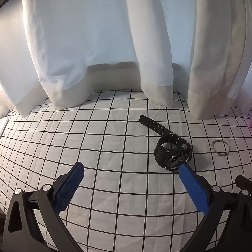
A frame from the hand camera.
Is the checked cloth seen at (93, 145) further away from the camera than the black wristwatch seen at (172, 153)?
yep
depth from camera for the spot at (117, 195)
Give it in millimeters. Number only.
177
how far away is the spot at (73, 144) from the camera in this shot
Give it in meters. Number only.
0.248
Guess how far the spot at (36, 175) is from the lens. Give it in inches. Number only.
8.0
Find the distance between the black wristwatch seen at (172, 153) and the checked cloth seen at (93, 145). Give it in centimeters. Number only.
15.8
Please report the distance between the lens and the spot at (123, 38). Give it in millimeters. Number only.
239
